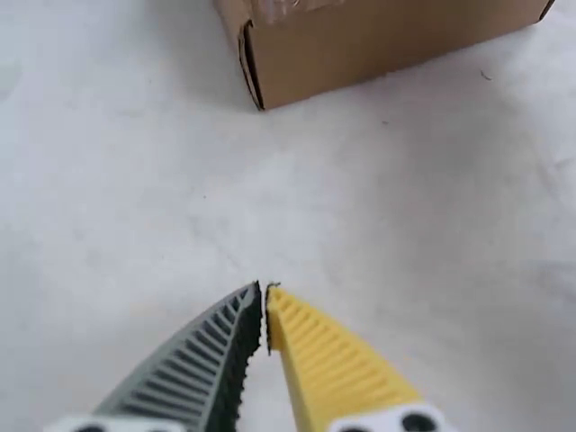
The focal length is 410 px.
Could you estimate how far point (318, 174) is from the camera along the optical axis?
19.1 centimetres

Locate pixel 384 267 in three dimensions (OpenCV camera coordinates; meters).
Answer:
(0.041, 0.022, 0.172)

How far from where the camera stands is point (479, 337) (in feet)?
0.524

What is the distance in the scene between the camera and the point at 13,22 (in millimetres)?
241

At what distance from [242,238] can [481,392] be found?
0.112 meters

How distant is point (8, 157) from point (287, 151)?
0.140m

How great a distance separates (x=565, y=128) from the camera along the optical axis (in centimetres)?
19.3

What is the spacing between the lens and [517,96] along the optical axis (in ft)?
0.661

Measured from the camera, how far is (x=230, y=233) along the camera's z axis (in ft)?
0.596

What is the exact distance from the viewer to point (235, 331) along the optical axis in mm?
102

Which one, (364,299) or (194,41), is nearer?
(364,299)

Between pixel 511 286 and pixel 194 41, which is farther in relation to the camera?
pixel 194 41

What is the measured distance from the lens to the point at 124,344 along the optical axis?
0.166 metres

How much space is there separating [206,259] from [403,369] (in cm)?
9.2

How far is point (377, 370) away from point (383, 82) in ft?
0.525

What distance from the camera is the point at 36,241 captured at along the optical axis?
0.607ft

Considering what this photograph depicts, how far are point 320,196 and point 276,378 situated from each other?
0.080 metres

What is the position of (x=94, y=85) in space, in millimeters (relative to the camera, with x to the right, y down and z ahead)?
(-104, -70, 219)

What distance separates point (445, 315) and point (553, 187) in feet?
0.258

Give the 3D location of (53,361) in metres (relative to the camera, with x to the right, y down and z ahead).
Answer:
(-0.095, 0.058, 0.164)
